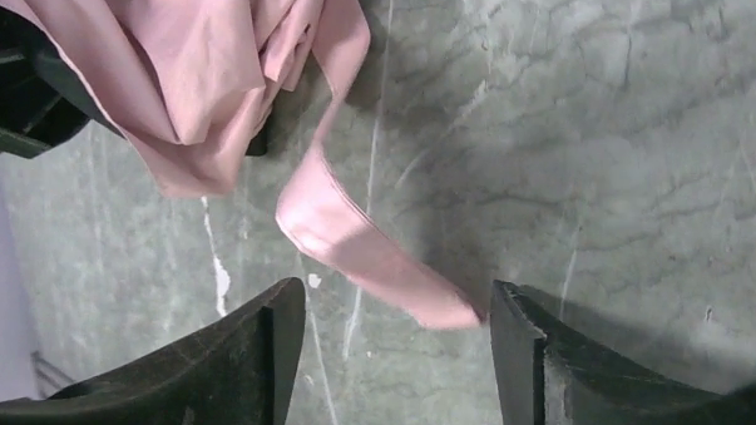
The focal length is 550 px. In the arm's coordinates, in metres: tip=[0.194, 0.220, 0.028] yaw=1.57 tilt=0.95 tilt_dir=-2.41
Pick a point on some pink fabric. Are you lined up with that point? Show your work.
Pink fabric: pixel (184, 47)
Where the gripper would land if lowered vertically: (406, 291)
Offset right in the image ≈ -0.057 m
Offset up in the image ≈ 0.067 m
Image right, in the arm's axes = (cos(yaw), sin(yaw)) = (cos(1.57), sin(1.57)) = (0.001, 1.000)
Image up, in the arm's axes = (-sin(yaw), cos(yaw)) = (-1.000, 0.001)
Move = offset right × image right + offset up × image up = -0.057 × (0.001, 1.000) + 0.067 × (-1.000, 0.001) = (-0.067, -0.057) m
New position = tip + move = (0.194, 0.220) + (-0.067, -0.057) = (0.127, 0.163) m
Distance to move = √((-0.067)² + (-0.057)²) = 0.088 m
Lined up (within 0.02 m)? 0.088 ≥ 0.02, so no
